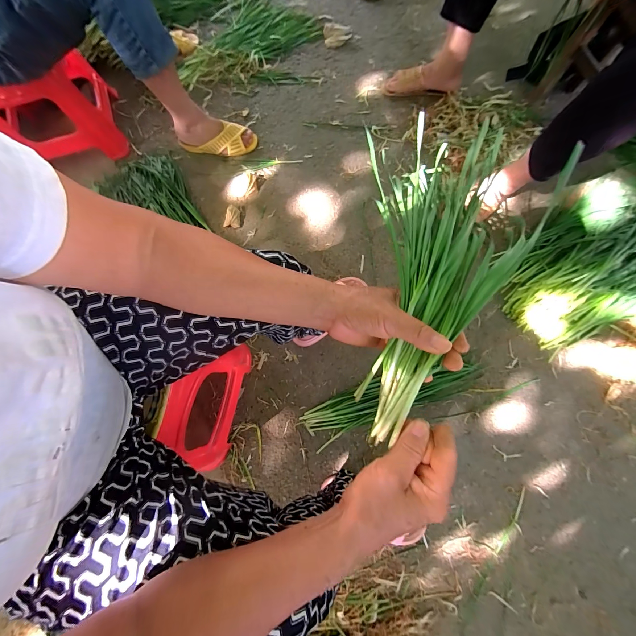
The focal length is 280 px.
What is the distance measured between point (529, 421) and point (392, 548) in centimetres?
45.1

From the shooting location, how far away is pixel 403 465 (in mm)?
226

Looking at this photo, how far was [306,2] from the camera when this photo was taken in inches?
38.19

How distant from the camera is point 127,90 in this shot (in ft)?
3.284

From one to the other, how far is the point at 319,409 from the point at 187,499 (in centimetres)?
39.4

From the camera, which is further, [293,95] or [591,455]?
[293,95]

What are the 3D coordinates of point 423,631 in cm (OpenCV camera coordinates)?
(22.5, 66.8, 59.8)

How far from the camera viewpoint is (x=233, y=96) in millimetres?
904

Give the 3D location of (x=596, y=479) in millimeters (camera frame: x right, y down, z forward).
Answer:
(660, 383, 664)

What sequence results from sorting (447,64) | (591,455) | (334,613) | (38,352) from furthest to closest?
1. (447,64)
2. (591,455)
3. (334,613)
4. (38,352)

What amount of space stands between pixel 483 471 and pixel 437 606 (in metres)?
0.303

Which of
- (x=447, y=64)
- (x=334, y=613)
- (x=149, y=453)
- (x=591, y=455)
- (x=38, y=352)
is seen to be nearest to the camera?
(x=38, y=352)

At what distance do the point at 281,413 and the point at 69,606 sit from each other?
0.464 meters

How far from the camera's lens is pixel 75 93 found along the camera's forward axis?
76.2 centimetres

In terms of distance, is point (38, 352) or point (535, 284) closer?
point (38, 352)

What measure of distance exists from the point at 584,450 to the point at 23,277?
1.043 m

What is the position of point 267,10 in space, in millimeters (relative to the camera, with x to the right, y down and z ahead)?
(-170, -1037, 944)

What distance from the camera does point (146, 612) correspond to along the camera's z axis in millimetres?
227

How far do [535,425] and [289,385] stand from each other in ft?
2.026

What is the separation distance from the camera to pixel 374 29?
3.079 ft

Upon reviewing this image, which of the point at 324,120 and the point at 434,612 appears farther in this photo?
the point at 324,120

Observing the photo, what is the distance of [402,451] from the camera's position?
23.5 centimetres

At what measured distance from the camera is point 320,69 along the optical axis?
2.994 feet
